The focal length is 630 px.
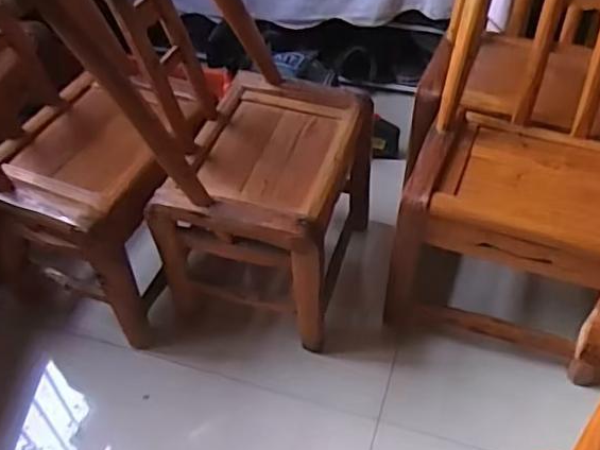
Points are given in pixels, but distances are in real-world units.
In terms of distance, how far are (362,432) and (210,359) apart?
0.303 meters

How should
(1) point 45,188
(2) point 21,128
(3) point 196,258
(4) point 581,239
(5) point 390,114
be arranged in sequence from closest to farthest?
(4) point 581,239 < (1) point 45,188 < (2) point 21,128 < (3) point 196,258 < (5) point 390,114

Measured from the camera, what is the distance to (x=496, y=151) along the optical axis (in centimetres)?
102.3

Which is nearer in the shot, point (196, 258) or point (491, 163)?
point (491, 163)

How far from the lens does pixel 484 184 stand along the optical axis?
0.970 meters

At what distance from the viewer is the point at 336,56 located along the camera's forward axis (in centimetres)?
162.3

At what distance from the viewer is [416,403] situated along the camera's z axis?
40.60 inches

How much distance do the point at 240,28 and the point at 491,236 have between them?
0.551 metres

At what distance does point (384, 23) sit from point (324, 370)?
33.55 inches

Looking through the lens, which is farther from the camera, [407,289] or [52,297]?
[52,297]

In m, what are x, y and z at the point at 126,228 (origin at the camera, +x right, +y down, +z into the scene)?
(-0.274, 0.006, 1.008)

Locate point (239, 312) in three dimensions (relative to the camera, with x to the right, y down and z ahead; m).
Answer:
(-0.111, 0.163, 1.166)

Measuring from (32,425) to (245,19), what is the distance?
5.647ft

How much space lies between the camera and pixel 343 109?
109.1cm

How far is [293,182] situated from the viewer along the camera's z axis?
0.978 metres

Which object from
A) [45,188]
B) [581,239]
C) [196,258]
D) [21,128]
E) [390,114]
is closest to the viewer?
[581,239]

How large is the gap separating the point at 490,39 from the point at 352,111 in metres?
0.406

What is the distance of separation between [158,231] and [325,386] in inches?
15.07

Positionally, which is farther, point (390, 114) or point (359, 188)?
point (390, 114)

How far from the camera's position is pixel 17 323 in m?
1.187

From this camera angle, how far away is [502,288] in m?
1.172

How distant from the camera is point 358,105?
3.573 feet

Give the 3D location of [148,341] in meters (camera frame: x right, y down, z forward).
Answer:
(-0.270, 0.208, 1.126)
